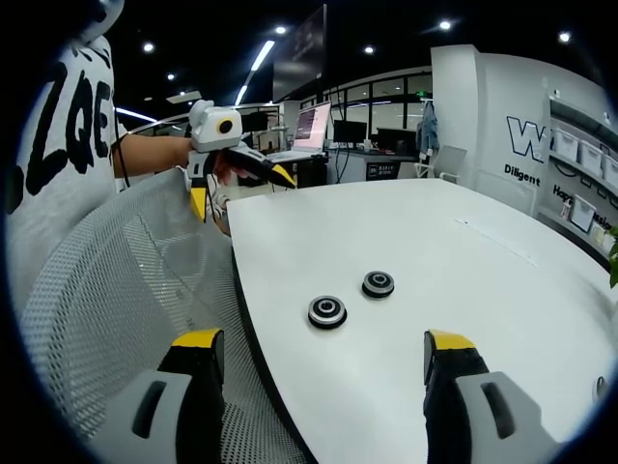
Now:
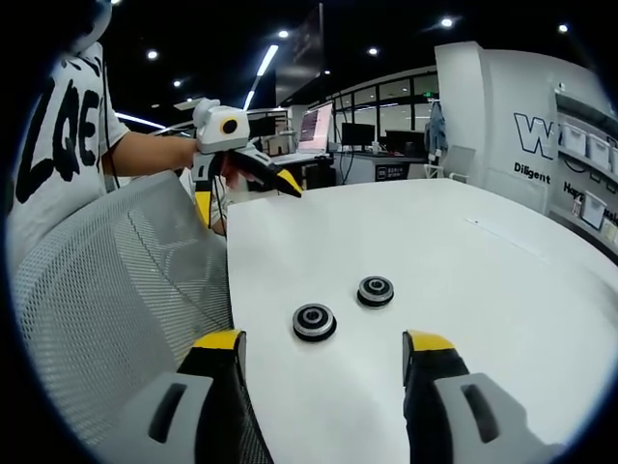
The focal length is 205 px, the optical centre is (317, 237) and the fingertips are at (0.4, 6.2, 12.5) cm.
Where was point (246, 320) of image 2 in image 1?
[263, 310]
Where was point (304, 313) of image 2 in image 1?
[319, 304]
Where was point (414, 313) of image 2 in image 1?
[416, 307]
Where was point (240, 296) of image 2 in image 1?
[253, 288]
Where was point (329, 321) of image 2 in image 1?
[341, 311]
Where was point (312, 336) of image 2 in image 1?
[326, 324]
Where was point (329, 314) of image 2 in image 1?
[341, 305]
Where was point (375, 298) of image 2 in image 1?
[378, 290]
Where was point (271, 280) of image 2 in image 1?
[281, 274]
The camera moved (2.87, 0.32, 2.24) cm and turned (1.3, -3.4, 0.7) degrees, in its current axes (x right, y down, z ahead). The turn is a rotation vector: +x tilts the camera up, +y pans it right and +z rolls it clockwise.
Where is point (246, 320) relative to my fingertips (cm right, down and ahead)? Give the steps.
In image 1: (263, 310)
Lens distortion: too large to triangulate
Depth: about 21.5 cm
Right of the camera: about -8.2 cm
Down from the camera: about 9.6 cm
Offset = (right, down, depth) - fingertips = (-8.2, 9.6, 21.5) - (0.4, 6.2, 12.5) = (-8.6, 3.4, 9.0) cm
Would closing now pinch that exact spot? no
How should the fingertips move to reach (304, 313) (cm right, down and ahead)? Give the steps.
In image 1: (319, 304)
Lens distortion: small
Without the rotation = (319, 304) rotated by (-1.3, 3.4, -0.7) degrees = (332, 309)
Shift in x = 332 - 304 = 28 px
Pixels from centre = 332 - 317 = 15 px
Depth = (focal length * move right - pixels from centre * move ahead) / shift = (205 * 2.87 - 15 * 2.24) / 28 = (588.35 - 33.6) / 28 = 554.75 / 28 = 19.8 cm
Right of the camera: about -1.3 cm
Down from the camera: about 7.7 cm
Offset = (right, down, depth) - fingertips = (-1.3, 7.7, 19.8) - (0.4, 6.2, 12.5) = (-1.7, 1.5, 7.3) cm
Would closing now pinch that exact spot? no
